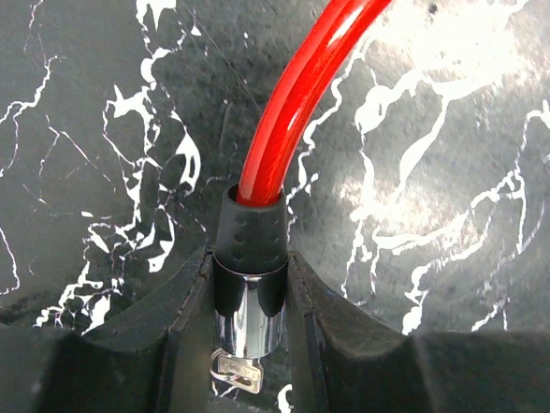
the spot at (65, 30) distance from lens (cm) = 18
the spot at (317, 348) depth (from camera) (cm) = 7
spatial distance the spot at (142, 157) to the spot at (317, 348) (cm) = 16
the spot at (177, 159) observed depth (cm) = 20
